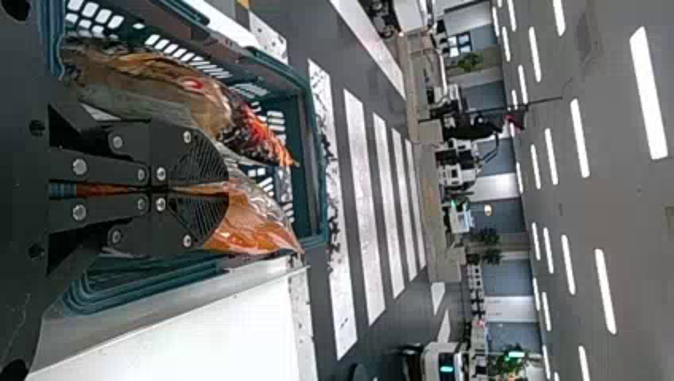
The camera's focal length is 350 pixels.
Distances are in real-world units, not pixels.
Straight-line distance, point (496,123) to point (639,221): 2.94 m.
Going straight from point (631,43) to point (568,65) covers 2.47 m.
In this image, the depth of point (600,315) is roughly 5.68 m.
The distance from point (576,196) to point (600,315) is 2.04 m.
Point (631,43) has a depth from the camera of 3.39 m.
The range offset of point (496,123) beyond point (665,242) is 2.92 m.
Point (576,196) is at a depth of 6.15 m.
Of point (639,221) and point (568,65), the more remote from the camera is point (568,65).
